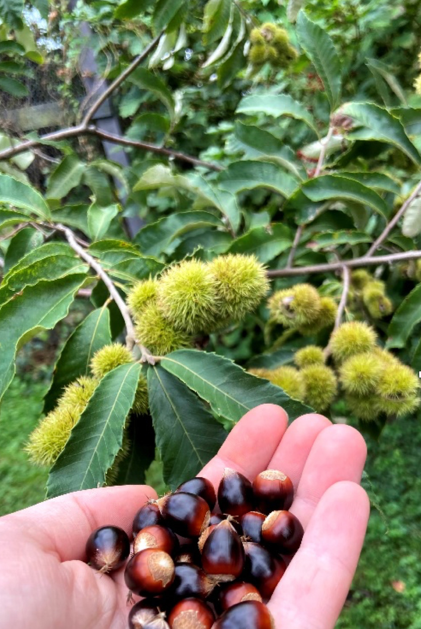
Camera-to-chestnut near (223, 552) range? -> About 330 mm
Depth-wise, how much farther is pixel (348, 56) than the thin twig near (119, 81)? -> About 124 mm
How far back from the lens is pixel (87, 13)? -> About 710 mm
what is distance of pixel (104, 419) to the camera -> About 330 mm
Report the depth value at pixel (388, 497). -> About 699 mm
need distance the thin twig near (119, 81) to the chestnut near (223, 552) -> About 380 mm
